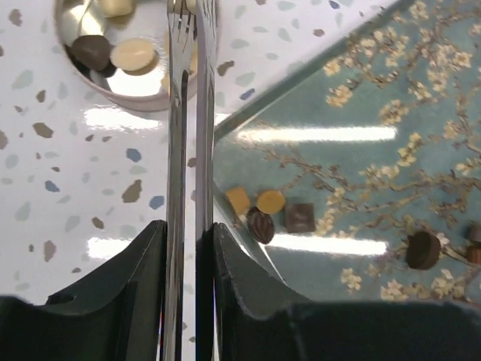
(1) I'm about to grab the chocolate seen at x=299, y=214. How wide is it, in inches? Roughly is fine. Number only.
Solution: 1
